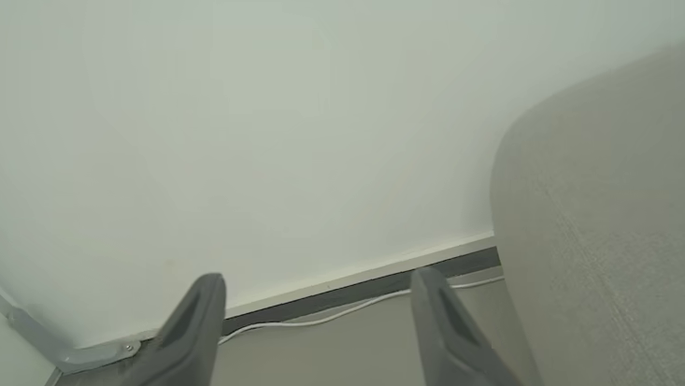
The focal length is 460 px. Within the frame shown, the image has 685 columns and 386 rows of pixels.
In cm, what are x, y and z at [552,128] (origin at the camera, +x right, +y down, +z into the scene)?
(20.0, -6.1, 46.2)

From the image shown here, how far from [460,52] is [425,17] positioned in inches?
2.65

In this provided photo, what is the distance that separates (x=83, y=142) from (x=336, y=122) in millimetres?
407

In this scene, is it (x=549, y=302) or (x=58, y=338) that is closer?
(x=549, y=302)

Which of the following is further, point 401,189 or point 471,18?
point 401,189

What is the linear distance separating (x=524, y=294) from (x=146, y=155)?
0.592m

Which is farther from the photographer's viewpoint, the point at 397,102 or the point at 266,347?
the point at 266,347

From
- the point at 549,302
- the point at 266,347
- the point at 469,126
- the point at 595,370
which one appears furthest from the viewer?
the point at 266,347

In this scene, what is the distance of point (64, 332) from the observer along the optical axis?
37.96 inches

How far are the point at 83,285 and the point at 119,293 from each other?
73 mm

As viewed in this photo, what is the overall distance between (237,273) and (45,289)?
422 millimetres

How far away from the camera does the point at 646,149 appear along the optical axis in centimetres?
35.7

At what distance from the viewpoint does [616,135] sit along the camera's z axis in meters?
0.392

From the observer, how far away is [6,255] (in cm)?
84.9

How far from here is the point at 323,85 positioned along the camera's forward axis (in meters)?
0.671

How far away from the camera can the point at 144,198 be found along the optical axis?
77.5 centimetres

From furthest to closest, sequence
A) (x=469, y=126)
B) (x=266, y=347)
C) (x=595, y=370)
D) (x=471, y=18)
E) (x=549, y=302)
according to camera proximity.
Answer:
(x=266, y=347)
(x=469, y=126)
(x=471, y=18)
(x=549, y=302)
(x=595, y=370)

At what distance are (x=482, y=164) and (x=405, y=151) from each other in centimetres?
12.3

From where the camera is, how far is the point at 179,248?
83.4 centimetres

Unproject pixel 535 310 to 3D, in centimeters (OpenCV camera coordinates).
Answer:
(17.2, 10.5, 41.3)

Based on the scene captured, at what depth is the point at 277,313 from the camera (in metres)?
0.902

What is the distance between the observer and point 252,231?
81.0 cm

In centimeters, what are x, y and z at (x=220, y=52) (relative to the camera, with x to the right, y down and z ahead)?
(-17.2, -19.3, 64.8)
